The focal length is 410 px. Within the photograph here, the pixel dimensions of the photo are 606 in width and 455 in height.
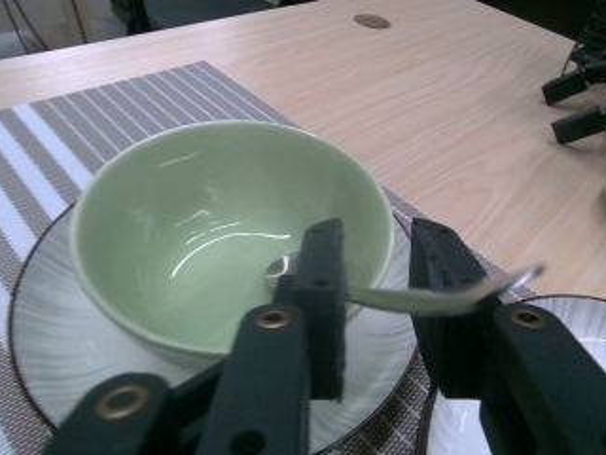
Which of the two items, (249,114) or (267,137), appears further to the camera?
(249,114)

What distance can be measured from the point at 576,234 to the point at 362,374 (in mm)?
207

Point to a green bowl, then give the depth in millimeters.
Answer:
(220,228), 225 millimeters

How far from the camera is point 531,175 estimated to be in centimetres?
32.6

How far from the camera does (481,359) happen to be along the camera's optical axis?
0.243 ft

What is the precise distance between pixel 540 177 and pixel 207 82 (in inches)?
11.81

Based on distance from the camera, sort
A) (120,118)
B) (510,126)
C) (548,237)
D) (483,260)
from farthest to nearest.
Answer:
(510,126) > (120,118) > (548,237) > (483,260)

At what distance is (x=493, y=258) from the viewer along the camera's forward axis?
25.8 cm

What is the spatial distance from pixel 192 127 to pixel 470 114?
292 millimetres

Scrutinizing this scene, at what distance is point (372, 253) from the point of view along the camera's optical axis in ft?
0.56

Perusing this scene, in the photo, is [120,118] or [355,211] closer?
[355,211]

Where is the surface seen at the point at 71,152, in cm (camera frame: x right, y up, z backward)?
(-15.8, 5.1, -29.3)

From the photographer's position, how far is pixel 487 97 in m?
0.41

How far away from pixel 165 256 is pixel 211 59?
26.9 cm

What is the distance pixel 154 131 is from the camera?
318mm

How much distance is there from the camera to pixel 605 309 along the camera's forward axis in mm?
187

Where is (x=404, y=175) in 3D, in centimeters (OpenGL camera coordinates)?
(7.8, 4.0, -30.9)

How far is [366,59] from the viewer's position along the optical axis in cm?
44.4

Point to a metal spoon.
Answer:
(409, 300)

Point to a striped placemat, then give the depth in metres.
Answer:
[0, 162], 0.280 metres
